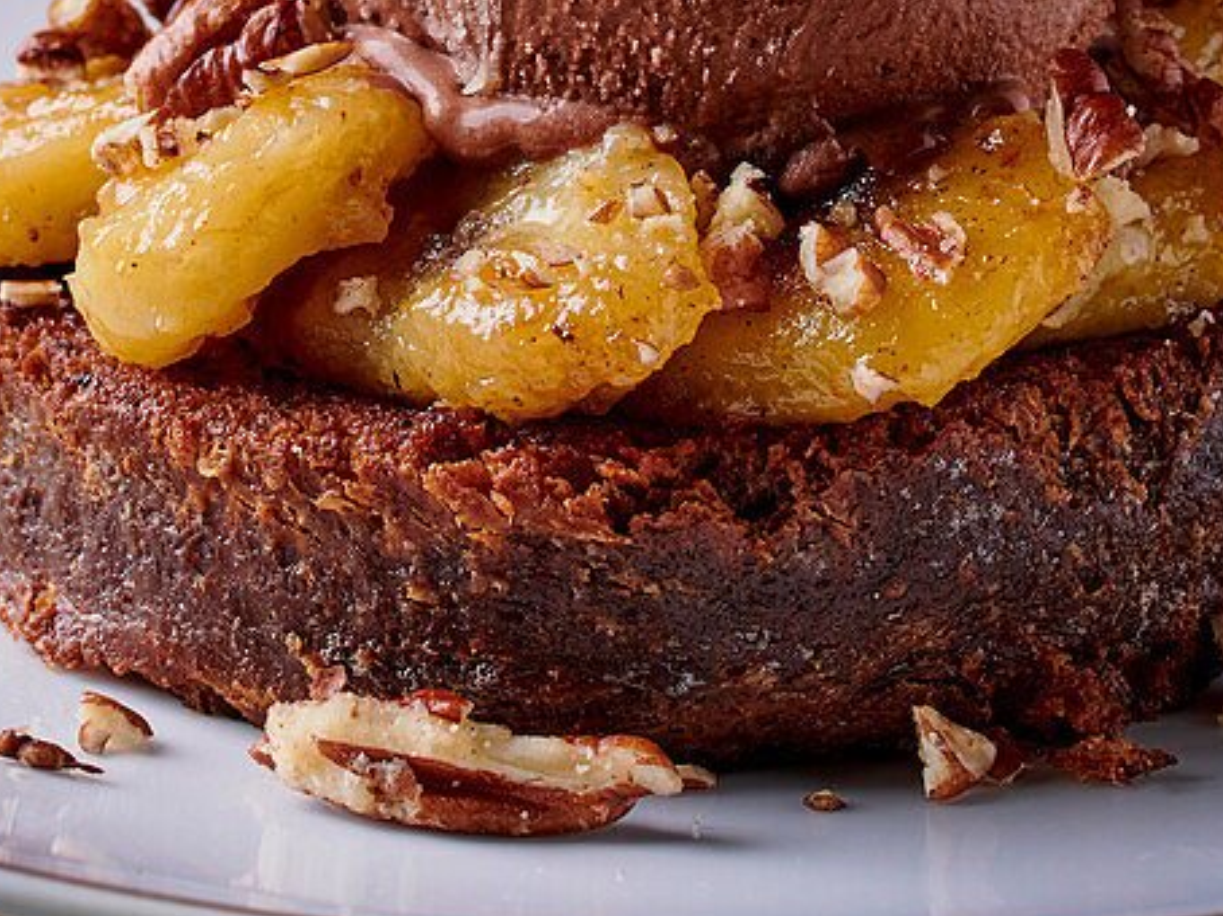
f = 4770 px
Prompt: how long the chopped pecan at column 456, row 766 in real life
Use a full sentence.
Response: Along its longest axis, the chopped pecan at column 456, row 766 measures 2.7 cm.

